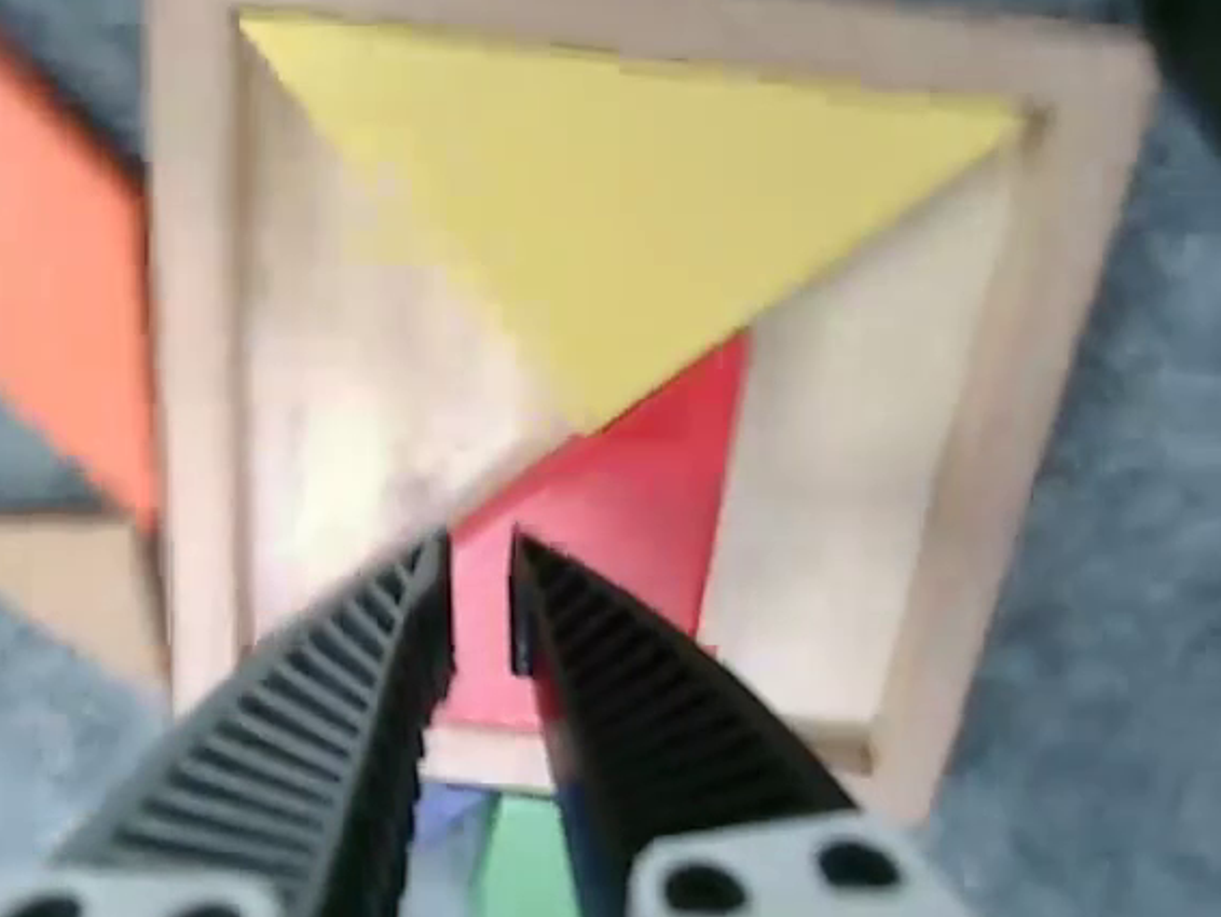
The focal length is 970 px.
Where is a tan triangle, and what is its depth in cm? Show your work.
Position in the image: (65, 581)
Opposite edges: (34, 623), (109, 509)
Span in the image = √((109 - 34)² + (623 - 509)²) = 136 px
Physical span ≈ 2.2 cm
Distance = focal length · physical span / span in the image = 970 · 2.2 / 136 = 15.7 cm
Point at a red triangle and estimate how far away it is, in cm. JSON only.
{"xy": [615, 538], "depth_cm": 14.3}
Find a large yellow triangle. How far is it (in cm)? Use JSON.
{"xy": [615, 199], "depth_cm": 12.4}
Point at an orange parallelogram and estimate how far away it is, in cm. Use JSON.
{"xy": [44, 264], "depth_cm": 13.0}
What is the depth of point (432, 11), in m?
0.118
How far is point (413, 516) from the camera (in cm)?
15.0
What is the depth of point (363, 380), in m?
0.142
